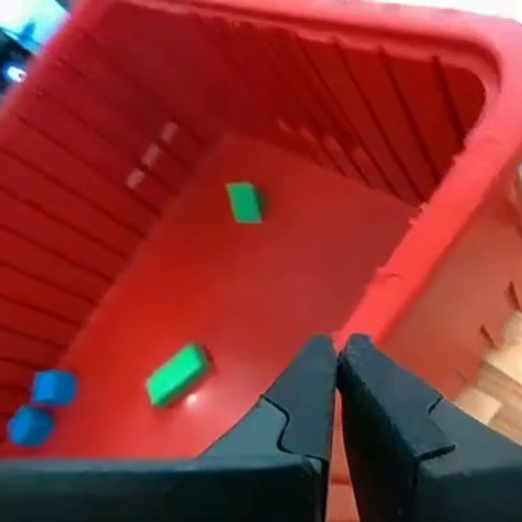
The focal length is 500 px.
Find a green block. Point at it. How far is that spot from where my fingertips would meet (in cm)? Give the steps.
Where the fingertips would meet: pixel (345, 356), depth: about 10.9 cm
Green block: pixel (182, 369), depth: about 44.0 cm
Forward = object depth - fingertip depth = 44.0 - 10.9 = 33.1 cm
Right of the fingertips: about -11.1 cm
Down from the fingertips: about 6.8 cm
Straight-line distance = sqrt(forward^2 + right^2 + down^2) = sqrt(33.1^2 + (-11.1)^2 + 6.8^2) = 35.6 cm
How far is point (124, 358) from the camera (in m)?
0.499
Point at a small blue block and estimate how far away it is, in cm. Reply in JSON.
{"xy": [52, 389], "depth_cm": 49.6}
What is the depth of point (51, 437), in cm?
50.4
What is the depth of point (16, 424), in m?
0.500
